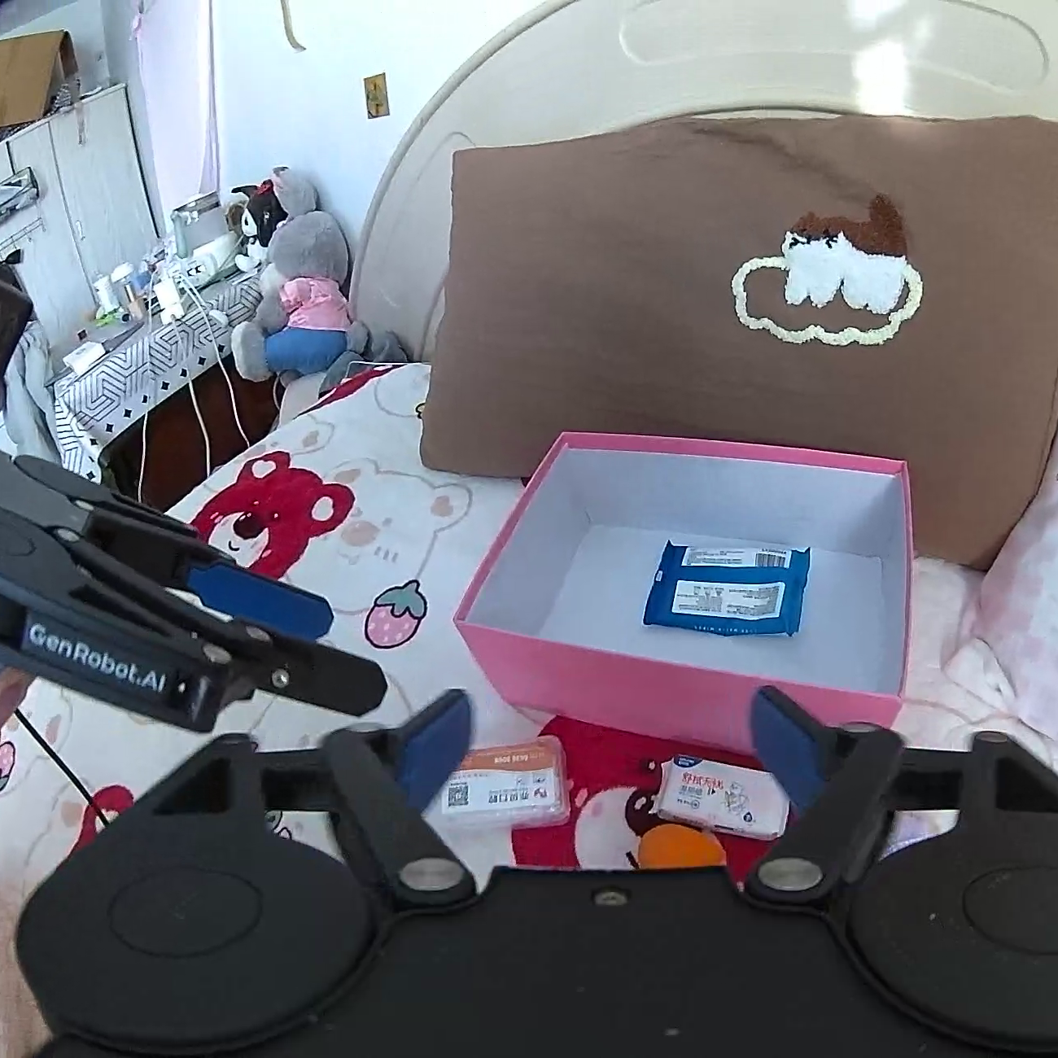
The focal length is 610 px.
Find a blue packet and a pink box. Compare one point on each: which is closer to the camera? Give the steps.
Blue packet: at (726, 588), depth ~ 46.8 cm
Pink box: at (682, 690), depth ~ 35.4 cm
Comparison: 35.4 < 46.8
Answer: pink box
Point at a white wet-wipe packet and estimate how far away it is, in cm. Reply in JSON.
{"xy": [723, 799], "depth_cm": 36.1}
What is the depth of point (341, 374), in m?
1.00
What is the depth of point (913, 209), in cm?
32.9
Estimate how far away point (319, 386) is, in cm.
101.6
